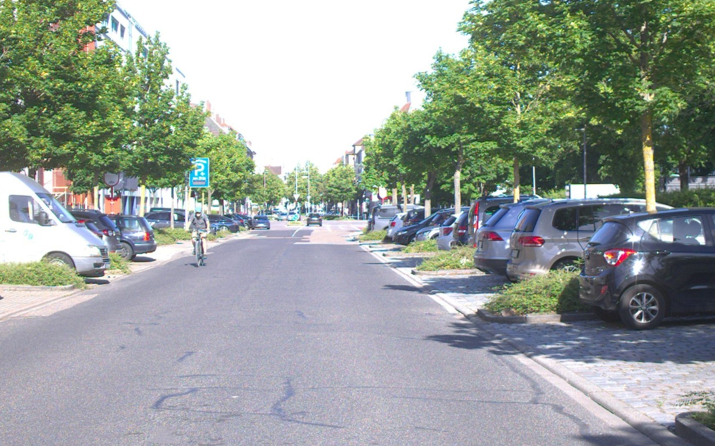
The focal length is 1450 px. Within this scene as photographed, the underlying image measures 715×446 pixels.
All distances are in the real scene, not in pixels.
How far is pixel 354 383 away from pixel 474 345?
4207mm

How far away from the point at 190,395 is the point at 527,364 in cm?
409

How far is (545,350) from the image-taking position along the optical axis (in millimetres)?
15978

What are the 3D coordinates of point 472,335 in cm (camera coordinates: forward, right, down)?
(1839, 146, 142)

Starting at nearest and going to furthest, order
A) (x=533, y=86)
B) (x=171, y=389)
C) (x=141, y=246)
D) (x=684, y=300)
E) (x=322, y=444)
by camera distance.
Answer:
(x=322, y=444) → (x=171, y=389) → (x=684, y=300) → (x=533, y=86) → (x=141, y=246)

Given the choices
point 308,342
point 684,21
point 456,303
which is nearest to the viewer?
point 308,342

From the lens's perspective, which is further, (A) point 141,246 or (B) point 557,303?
(A) point 141,246

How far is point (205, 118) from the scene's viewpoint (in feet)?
201

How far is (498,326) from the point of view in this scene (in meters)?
19.8

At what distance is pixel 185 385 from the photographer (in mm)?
12708

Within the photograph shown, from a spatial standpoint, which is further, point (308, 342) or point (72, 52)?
point (72, 52)

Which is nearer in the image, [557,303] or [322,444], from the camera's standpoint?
[322,444]

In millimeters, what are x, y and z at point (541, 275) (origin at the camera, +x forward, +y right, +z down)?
(24549, 3101, 884)

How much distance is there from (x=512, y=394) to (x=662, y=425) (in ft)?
6.99

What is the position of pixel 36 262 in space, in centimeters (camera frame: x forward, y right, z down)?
(2999, -664, 81)

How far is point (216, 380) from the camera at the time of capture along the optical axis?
13.1m

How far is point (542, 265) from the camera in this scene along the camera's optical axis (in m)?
24.5

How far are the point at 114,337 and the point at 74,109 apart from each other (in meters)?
22.9

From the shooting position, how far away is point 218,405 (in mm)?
11545

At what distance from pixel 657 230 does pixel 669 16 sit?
3.49 meters

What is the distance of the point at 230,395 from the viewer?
39.8ft

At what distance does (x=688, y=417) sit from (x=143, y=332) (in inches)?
363

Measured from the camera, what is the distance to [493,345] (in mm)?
16820
